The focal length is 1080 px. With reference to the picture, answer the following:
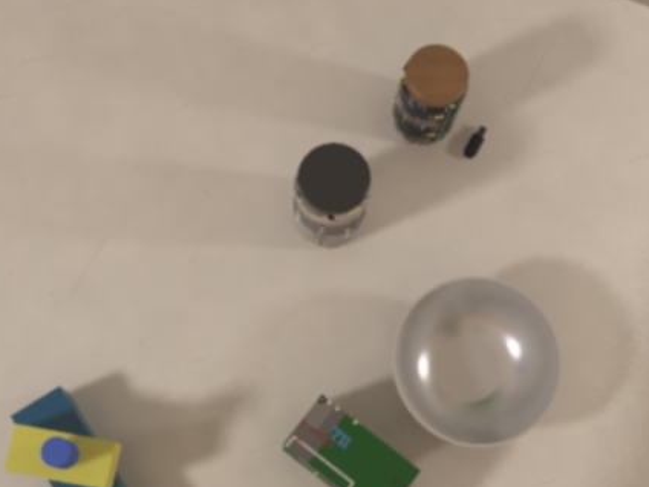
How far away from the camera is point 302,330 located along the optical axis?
1146 mm

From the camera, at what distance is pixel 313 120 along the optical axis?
1208 mm

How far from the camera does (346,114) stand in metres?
1.212

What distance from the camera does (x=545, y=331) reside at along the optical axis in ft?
3.626

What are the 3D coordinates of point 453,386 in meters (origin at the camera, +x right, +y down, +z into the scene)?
(0.137, 0.151, 1.133)

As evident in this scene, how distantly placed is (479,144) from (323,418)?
14.28 inches

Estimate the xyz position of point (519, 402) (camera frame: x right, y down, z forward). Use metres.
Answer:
(0.204, 0.165, 1.116)

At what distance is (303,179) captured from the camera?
1.048 m

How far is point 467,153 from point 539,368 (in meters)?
0.252

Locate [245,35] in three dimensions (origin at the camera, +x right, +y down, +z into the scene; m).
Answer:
(-0.089, -0.235, 1.231)

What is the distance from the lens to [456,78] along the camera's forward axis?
43.19 inches

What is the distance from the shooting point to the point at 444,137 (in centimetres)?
120.2

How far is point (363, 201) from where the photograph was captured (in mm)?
1062

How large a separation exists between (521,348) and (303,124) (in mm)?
343

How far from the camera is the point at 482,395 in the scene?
3.715ft
